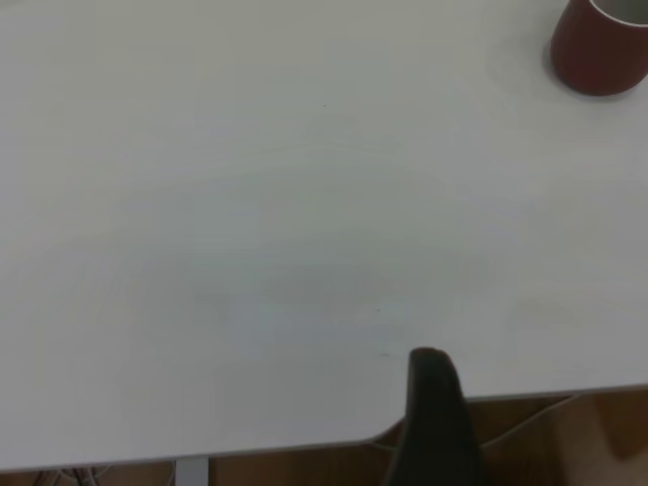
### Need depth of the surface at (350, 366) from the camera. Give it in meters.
From the viewpoint of this photo, the surface at (350, 366) is 0.462 meters away.

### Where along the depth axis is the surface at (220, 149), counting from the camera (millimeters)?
Relative to the camera, the surface at (220, 149) sits at a depth of 537 millimeters.

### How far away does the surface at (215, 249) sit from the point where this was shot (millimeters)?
The surface at (215, 249) sits 500 millimeters from the camera.

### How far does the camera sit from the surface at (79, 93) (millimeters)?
Looking through the camera, the surface at (79, 93) is about 562 millimeters away.

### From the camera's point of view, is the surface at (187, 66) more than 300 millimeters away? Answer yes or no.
yes

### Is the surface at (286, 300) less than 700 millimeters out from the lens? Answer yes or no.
yes

